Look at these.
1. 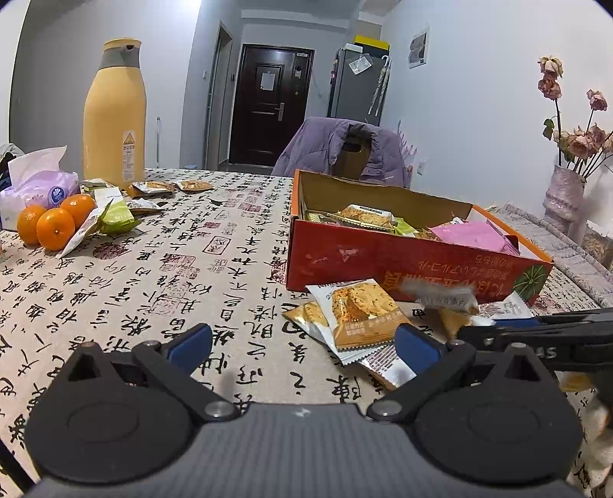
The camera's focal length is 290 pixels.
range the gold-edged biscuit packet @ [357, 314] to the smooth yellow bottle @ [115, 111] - 53 centimeters
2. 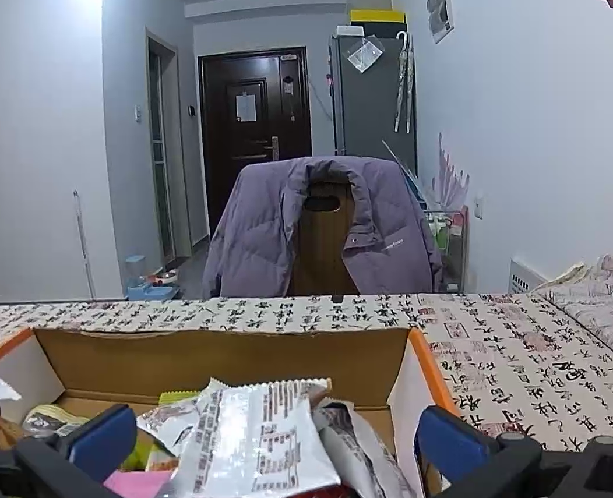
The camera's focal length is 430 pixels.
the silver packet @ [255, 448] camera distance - 14 centimeters
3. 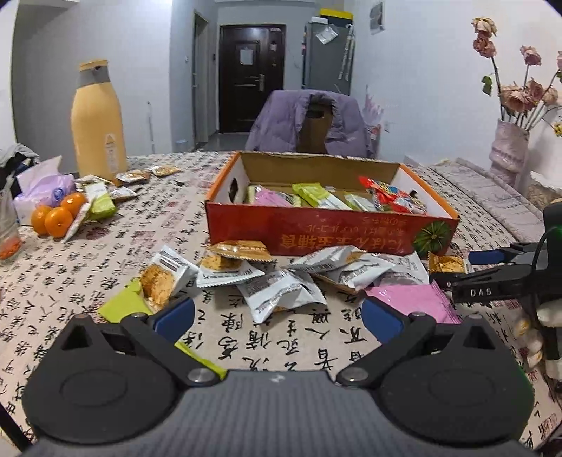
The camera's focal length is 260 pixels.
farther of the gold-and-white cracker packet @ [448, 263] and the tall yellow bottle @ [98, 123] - the tall yellow bottle
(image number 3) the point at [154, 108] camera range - 234 centimeters
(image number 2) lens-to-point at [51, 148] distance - 247 centimeters
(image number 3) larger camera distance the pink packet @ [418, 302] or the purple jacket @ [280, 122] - the purple jacket
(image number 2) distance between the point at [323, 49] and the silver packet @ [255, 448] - 480 centimeters
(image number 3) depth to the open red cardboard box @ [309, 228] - 30 centimeters
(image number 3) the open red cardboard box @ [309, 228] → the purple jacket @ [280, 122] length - 104 centimeters
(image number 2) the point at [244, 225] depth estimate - 113 centimeters
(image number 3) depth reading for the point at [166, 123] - 246 centimeters
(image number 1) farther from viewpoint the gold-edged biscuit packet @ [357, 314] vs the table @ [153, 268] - the table
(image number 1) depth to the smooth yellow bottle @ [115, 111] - 39 centimeters
